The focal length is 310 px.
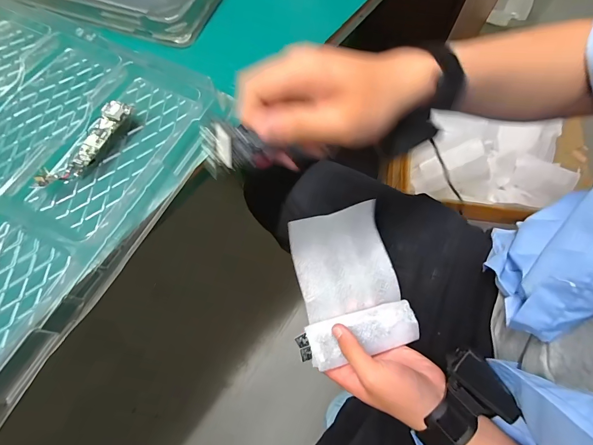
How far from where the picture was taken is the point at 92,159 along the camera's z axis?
11.18 inches

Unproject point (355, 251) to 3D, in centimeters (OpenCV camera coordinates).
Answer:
(7.2, 3.5, 38.0)

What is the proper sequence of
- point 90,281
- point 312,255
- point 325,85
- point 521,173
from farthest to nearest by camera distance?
point 521,173, point 312,255, point 90,281, point 325,85

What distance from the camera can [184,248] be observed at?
1174 mm

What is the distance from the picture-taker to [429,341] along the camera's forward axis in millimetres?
398

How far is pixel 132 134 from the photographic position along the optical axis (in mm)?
304

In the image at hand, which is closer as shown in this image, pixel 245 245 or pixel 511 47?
pixel 511 47

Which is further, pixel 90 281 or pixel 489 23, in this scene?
pixel 489 23

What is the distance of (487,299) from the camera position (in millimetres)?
395

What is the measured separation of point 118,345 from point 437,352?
896 mm

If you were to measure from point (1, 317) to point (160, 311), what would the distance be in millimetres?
851

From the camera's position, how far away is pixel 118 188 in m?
0.283

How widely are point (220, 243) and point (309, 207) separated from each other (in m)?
0.819

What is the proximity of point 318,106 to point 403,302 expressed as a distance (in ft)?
0.800

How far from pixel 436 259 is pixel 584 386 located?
187 millimetres

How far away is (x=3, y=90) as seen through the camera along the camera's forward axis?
32.0 cm

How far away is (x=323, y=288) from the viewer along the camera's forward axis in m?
0.367

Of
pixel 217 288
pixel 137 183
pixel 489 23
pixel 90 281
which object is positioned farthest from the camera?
pixel 489 23

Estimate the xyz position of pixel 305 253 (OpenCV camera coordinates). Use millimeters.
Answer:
(11, 37, 374)

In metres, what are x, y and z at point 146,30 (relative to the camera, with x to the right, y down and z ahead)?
(-0.165, -0.212, 0.346)

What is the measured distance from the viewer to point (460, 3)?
80.5cm

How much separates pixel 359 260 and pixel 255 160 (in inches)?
8.14

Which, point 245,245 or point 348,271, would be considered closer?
point 348,271
